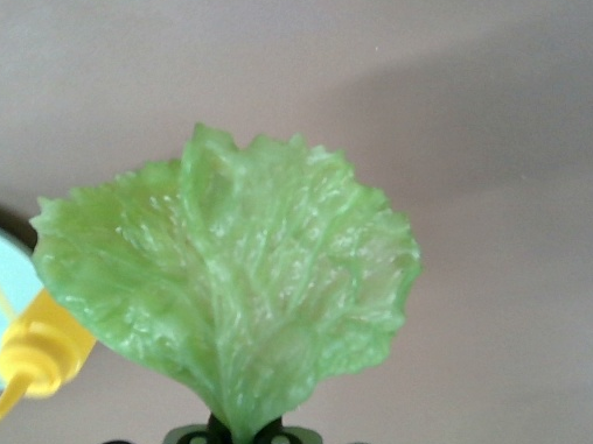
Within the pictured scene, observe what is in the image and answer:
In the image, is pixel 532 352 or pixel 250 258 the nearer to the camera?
pixel 250 258

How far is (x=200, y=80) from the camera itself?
1.031 feet

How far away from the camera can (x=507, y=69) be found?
1.002 ft

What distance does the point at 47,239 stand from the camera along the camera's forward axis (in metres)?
0.121

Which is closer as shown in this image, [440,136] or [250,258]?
[250,258]

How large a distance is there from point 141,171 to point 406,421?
1.437 ft

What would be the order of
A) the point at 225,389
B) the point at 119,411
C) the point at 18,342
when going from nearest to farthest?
the point at 225,389, the point at 18,342, the point at 119,411

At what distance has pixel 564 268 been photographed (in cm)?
37.5

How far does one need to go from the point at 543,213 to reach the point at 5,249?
1.446 ft

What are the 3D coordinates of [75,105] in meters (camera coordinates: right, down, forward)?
(-0.160, -0.084, 0.324)

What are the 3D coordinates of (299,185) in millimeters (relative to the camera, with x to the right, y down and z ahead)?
(1, -10, 125)

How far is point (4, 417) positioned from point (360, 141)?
497 mm

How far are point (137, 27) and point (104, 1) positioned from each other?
0.024 metres

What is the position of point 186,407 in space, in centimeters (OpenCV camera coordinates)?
(-11.8, 19.9, 47.1)

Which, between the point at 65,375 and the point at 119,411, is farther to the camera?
the point at 119,411

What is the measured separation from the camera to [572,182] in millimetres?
340

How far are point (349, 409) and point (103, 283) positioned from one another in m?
0.403

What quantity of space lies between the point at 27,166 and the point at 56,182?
0.079 feet

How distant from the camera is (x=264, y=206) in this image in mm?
124

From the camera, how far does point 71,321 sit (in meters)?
0.261

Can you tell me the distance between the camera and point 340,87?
1.030ft

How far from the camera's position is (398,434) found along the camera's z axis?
47.9cm

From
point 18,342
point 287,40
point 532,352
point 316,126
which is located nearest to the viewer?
point 18,342
